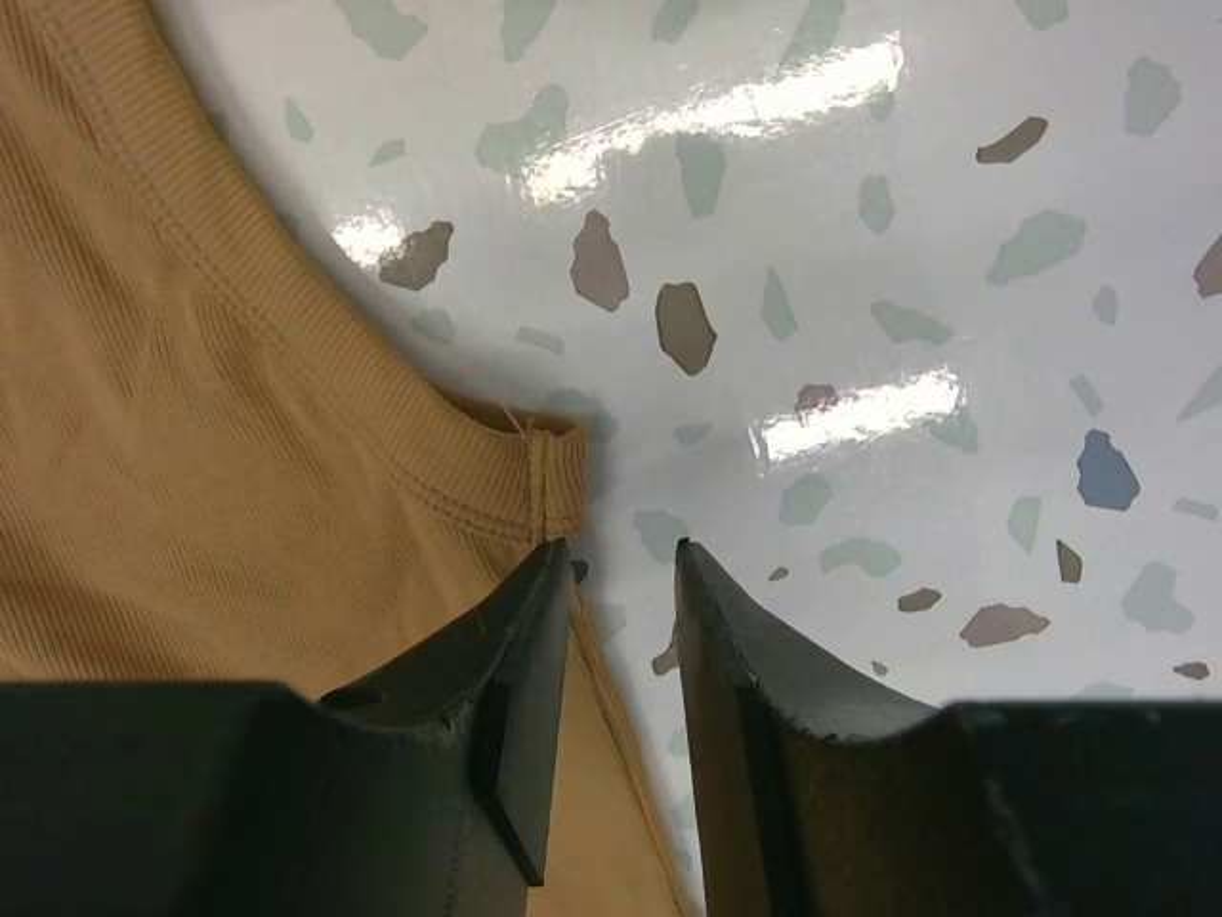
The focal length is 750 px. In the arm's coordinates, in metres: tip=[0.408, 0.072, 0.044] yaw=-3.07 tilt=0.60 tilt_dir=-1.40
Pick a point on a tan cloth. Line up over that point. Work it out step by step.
Tan cloth: pixel (243, 497)
Spot straight below the gripper: (629, 506)
Error right in the picture ≈ -0.094 m
Error up in the picture ≈ 0.002 m
Picture right, in the arm's axes = (cos(yaw), sin(yaw)) = (cos(-3.07), sin(-3.07)) = (-0.997, -0.072)
Picture up, in the arm's axes = (-sin(yaw), cos(yaw)) = (0.072, -0.997)
Move = error right · picture right + error up · picture up = -0.094 · (-0.997, -0.072) + 0.002 · (0.072, -0.997) = (0.094, 0.005) m
New position = tip + move = (0.408, 0.072) + (0.094, 0.005) = (0.502, 0.077) m
Distance to move = √(0.094² + 0.005²) = 0.094 m
Lined up already (within 0.02 m)? 0.094 ≥ 0.02, so no
